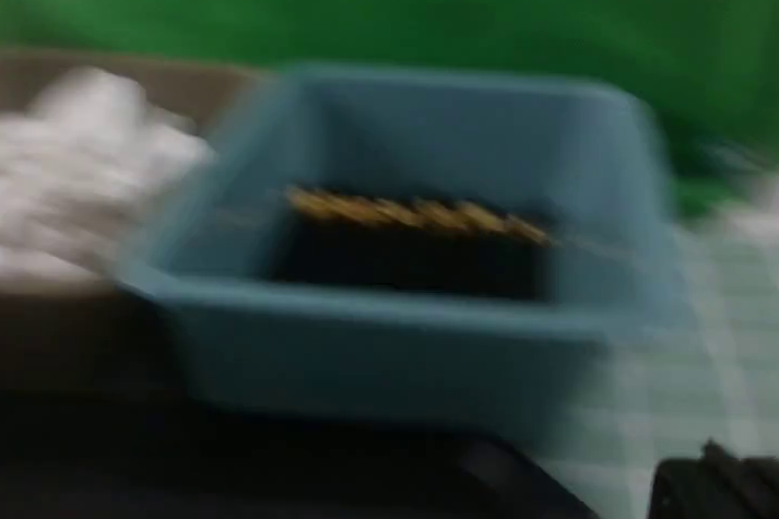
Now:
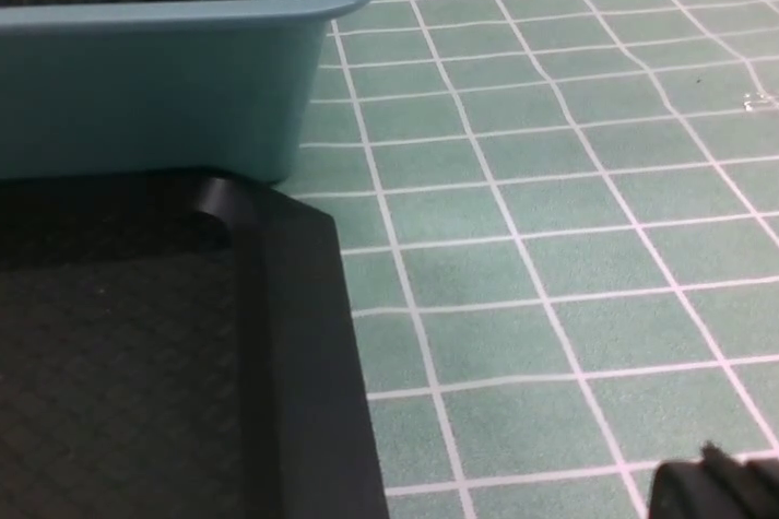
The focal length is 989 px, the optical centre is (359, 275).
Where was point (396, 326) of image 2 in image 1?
out of view
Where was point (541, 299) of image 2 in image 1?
out of view
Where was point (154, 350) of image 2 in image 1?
out of view
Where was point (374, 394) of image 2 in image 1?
out of view
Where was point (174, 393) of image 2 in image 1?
out of view
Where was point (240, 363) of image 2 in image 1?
out of view
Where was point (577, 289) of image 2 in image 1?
out of view
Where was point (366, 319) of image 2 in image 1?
out of view
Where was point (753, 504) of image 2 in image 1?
on the gripper
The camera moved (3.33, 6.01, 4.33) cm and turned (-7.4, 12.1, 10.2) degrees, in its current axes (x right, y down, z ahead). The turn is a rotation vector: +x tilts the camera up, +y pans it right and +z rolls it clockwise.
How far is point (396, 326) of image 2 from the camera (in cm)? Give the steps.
In image 1: out of view, so can't triangulate
Depth: about 34.9 cm
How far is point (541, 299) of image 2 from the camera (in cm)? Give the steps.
In image 1: out of view, so can't triangulate
Depth: about 35.9 cm
